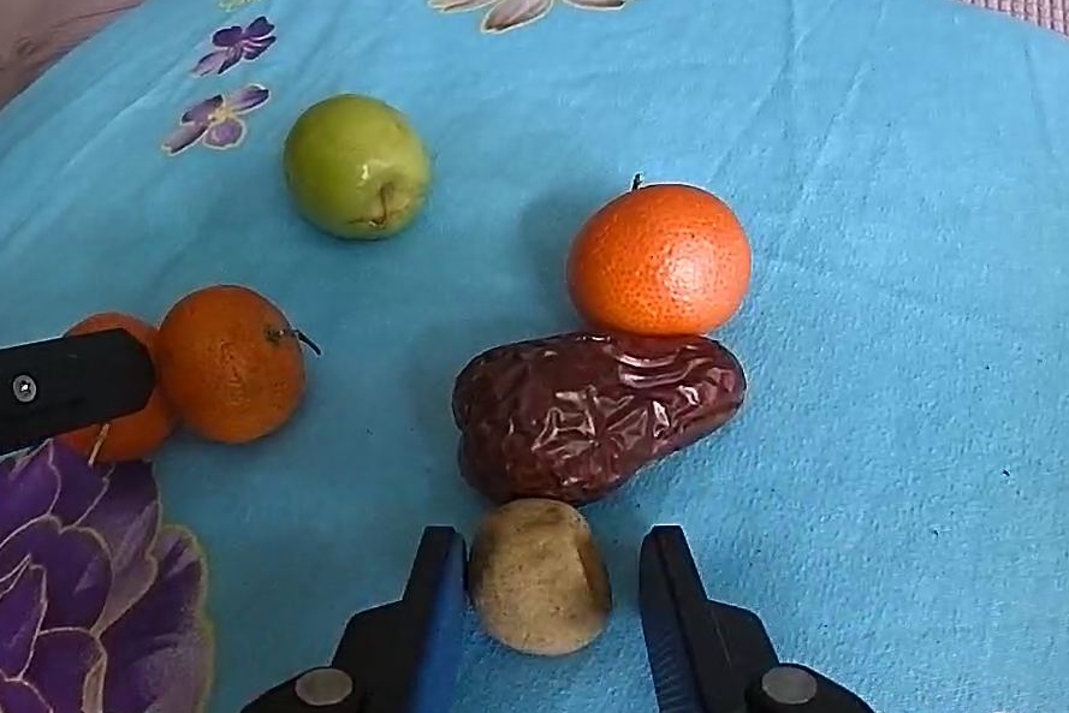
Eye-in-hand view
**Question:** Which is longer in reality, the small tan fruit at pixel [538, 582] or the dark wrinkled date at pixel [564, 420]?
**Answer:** The dark wrinkled date.

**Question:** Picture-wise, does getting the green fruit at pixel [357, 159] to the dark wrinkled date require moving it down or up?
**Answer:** Down.

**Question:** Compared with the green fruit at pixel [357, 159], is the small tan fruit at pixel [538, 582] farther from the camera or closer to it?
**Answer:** Closer.

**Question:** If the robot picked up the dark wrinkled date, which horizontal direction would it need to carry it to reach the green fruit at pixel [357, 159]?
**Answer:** Left.

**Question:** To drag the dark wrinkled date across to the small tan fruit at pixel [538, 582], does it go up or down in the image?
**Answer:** Down.

